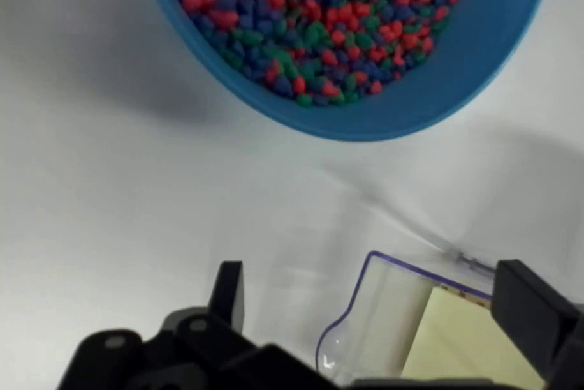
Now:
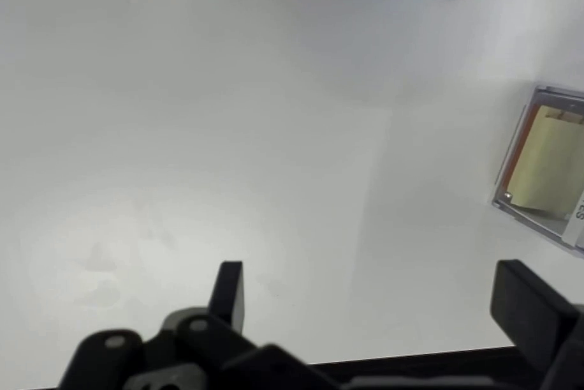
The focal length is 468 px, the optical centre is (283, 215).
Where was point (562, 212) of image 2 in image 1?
out of view
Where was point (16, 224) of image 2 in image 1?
out of view
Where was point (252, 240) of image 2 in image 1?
out of view
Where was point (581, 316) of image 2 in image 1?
on the gripper
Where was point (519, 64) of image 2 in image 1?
[438, 227]
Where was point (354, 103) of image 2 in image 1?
[205, 277]
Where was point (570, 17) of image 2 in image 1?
[499, 172]
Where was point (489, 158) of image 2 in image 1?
[400, 345]
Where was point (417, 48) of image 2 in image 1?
[301, 202]
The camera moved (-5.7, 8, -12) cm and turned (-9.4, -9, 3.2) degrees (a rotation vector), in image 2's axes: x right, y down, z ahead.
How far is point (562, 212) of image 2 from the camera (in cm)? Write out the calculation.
Same point in image 1: out of view, so can't triangulate
Depth by eye: about 41.1 cm
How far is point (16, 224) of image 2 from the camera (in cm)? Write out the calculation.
Same point in image 1: out of view, so can't triangulate
Depth by eye: about 33.9 cm
